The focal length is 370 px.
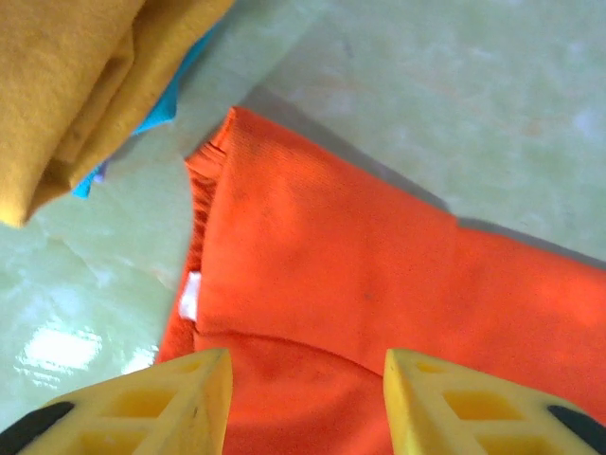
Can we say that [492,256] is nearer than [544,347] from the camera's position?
Yes

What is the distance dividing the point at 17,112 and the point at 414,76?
0.596ft

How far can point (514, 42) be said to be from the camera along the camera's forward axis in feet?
0.73

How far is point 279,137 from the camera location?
0.523 ft

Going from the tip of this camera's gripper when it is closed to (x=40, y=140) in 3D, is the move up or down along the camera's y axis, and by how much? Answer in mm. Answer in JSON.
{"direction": "up", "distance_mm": 54}

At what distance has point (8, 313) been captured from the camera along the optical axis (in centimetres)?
16.0

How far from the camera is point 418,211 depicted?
0.20 meters

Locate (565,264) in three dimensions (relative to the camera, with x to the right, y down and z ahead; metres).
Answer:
(0.174, 0.025, 0.243)

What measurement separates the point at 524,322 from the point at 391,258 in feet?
0.39

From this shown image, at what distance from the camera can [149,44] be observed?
0.393 ft

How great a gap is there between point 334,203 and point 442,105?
0.311 feet

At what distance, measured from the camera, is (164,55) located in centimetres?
12.3

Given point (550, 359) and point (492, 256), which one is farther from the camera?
point (550, 359)

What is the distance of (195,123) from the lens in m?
0.17

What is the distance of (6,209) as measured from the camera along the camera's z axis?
0.356 feet

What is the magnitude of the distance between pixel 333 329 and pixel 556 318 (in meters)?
0.17

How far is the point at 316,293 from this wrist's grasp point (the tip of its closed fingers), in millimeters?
91

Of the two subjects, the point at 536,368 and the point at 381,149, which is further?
the point at 536,368

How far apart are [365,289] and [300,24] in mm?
137

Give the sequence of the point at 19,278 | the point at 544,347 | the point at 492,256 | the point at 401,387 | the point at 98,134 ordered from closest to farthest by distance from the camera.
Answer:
the point at 401,387 → the point at 98,134 → the point at 19,278 → the point at 492,256 → the point at 544,347

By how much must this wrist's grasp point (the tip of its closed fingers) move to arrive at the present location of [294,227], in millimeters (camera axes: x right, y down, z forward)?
(-5, -29, 78)

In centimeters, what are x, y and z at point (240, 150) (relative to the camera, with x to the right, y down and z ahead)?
(-2.6, -3.2, 15.6)

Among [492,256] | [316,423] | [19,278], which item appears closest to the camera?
[19,278]

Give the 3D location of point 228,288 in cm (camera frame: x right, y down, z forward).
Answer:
(-3.5, 2.9, 17.6)

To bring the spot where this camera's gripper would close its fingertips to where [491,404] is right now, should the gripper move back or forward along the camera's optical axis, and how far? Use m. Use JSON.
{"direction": "back", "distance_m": 0.026}

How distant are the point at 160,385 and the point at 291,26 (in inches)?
6.77

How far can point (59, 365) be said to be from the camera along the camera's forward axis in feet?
0.55
